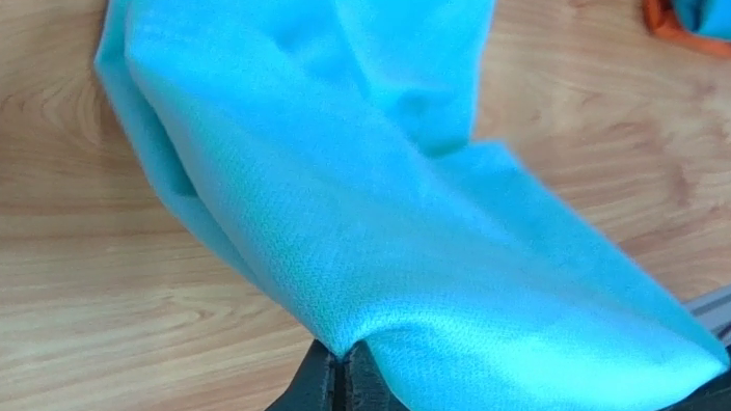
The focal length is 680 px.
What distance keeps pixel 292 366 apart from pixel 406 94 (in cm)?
14.6

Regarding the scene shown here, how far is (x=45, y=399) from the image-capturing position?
243 millimetres

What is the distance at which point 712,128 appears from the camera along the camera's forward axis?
26.52 inches

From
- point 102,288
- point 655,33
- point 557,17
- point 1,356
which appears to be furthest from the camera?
point 655,33

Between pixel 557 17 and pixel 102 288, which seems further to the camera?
pixel 557 17

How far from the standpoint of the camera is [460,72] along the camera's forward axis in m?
0.376

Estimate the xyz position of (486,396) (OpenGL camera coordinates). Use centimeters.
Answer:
(3.0, -4.7, -16.4)

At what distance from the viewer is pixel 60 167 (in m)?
0.247

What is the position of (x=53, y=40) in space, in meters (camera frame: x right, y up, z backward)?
(-0.113, 0.059, -0.244)

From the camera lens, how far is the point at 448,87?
0.367 metres

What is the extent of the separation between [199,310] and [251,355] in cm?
3.7

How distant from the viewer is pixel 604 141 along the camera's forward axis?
528 mm

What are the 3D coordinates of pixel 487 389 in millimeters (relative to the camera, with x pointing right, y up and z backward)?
(30, -45, -164)

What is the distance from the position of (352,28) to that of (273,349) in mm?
157

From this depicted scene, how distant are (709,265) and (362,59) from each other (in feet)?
1.695

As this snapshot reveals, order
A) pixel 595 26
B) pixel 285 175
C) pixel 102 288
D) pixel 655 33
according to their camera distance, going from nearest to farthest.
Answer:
pixel 285 175 < pixel 102 288 < pixel 595 26 < pixel 655 33

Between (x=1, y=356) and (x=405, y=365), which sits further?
(x=1, y=356)

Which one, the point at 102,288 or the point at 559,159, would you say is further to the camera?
the point at 559,159

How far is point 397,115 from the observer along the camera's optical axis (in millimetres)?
344

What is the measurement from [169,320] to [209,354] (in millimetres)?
26

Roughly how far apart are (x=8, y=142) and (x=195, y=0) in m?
0.089

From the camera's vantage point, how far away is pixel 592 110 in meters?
0.511

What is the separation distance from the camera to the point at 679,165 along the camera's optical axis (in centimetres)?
62.5
